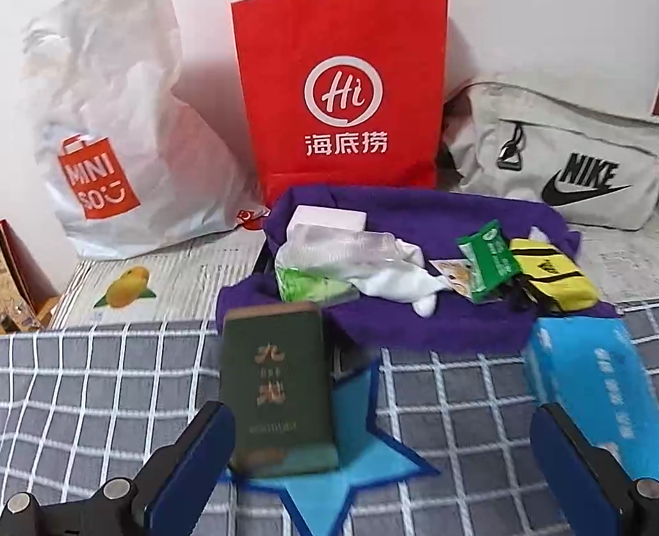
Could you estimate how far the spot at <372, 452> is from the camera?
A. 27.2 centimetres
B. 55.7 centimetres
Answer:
A. 27.2 centimetres
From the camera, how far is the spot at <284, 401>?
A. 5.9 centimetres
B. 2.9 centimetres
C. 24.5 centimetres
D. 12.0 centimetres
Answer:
C. 24.5 centimetres
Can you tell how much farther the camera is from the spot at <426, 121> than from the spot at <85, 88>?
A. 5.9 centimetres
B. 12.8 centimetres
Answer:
B. 12.8 centimetres
